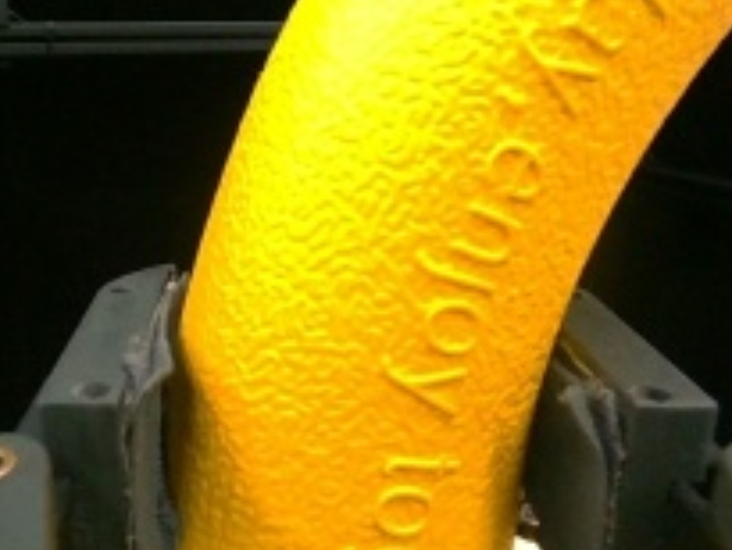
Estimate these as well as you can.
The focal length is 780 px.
How far into the scene is the surface at (394, 26), counting from the camera (metres)? -> 0.069 meters
the surface at (419, 508) vs the surface at (730, 248), which is further away -> the surface at (730, 248)
Now find how far the surface at (398, 291) is from the surface at (323, 169). Use metres. -> 0.013 meters
camera to the surface at (398, 291) distance pls
Use metres. -> 0.072 meters
From this vantage point, how far off is the surface at (323, 169) (metres)? -> 0.072 meters
what depth is the surface at (219, 462) at
Use metres. -> 0.079 meters
